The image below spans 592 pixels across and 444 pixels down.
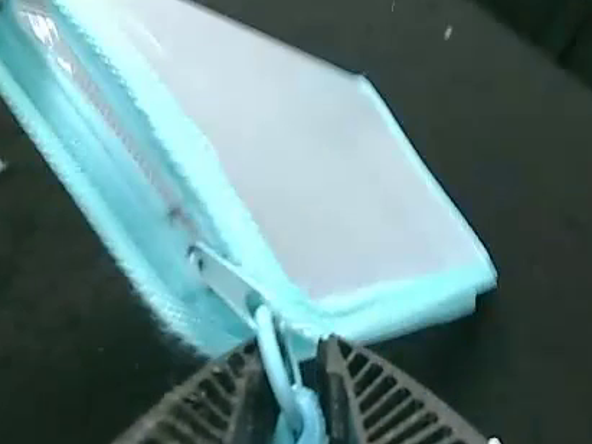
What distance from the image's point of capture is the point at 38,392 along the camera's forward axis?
237 millimetres

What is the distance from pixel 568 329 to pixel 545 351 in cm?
2.0

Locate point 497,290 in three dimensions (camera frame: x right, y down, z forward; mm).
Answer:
(97, 33, 307)

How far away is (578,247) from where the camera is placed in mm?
336

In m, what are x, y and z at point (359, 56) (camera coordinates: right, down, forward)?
(0.038, -0.099, 0.397)

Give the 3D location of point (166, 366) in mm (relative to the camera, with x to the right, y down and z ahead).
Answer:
(-49, 55, 251)

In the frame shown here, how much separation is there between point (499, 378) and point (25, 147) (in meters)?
0.23

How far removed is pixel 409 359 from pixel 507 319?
0.187ft

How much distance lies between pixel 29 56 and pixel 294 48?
246mm

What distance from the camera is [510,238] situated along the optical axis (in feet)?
1.08

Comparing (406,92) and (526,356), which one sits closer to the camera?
(526,356)

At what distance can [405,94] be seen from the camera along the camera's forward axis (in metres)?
0.38

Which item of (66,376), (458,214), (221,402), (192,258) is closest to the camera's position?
(221,402)

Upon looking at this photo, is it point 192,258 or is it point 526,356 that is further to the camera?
point 526,356

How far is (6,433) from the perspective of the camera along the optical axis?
0.745 feet

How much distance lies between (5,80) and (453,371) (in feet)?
0.66

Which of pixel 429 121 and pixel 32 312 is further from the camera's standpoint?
pixel 429 121

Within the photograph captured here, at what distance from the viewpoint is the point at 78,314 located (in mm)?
258

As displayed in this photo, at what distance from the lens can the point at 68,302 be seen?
26.0 centimetres

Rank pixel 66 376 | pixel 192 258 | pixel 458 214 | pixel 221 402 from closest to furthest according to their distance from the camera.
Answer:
1. pixel 221 402
2. pixel 192 258
3. pixel 66 376
4. pixel 458 214

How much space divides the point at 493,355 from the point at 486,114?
0.16 meters

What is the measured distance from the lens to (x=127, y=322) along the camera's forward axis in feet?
0.85

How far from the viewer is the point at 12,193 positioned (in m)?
0.28
